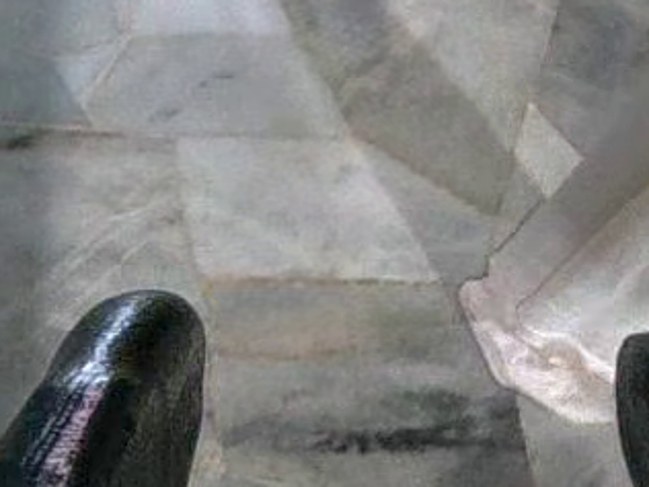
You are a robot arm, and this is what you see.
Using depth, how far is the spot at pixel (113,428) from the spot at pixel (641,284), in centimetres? 53.4 cm
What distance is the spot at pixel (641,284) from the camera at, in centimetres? 55.1 cm
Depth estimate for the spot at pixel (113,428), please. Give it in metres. 0.070 m
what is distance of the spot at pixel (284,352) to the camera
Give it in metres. 0.742 m
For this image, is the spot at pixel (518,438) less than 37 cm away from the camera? no
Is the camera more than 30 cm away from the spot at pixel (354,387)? yes
